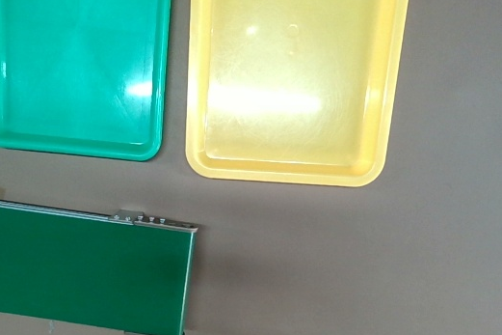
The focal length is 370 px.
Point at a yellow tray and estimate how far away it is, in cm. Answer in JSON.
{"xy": [294, 61], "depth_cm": 49.4}
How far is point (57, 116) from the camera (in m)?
0.522
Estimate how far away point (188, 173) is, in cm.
53.2
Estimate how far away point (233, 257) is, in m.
0.555
